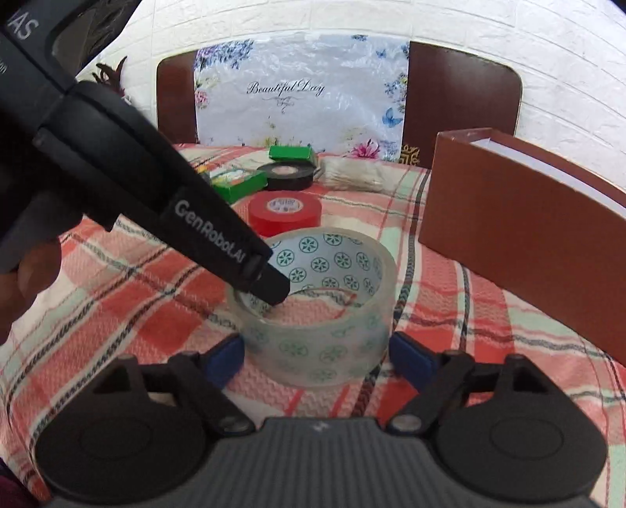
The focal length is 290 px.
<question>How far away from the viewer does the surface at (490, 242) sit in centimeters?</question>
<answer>~20.1 centimetres</answer>
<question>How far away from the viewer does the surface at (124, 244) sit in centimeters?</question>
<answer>~23.0 centimetres</answer>
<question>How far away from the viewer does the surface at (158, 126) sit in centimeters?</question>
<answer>~62.9 centimetres</answer>
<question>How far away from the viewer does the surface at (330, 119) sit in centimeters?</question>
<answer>~48.8 centimetres</answer>
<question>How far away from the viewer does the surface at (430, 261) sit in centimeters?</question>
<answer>~23.5 centimetres</answer>
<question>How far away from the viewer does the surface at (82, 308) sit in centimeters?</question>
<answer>~15.9 centimetres</answer>
